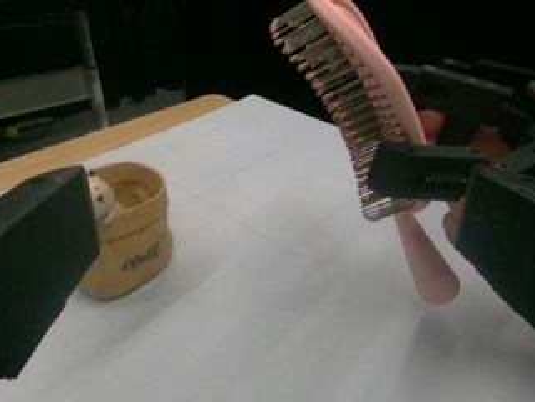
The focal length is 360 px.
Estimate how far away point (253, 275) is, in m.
0.31
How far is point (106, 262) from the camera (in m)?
0.25
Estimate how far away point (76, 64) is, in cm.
160.9
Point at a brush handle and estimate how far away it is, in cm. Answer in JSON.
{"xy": [437, 283], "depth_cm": 23.9}
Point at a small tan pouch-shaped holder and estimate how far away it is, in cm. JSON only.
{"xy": [134, 231], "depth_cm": 25.6}
